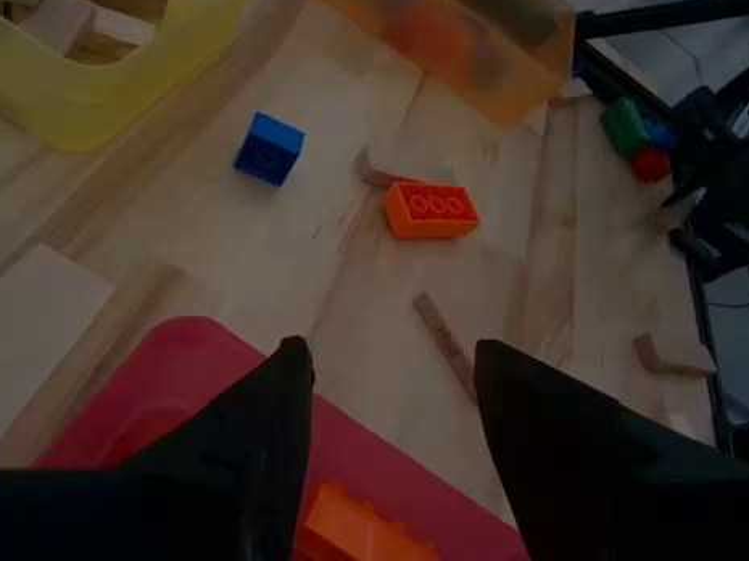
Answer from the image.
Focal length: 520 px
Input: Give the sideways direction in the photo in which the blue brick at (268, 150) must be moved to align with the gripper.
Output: Right
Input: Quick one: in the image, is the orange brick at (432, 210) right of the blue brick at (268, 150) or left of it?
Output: Right
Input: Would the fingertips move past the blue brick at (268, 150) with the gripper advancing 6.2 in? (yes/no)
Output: No
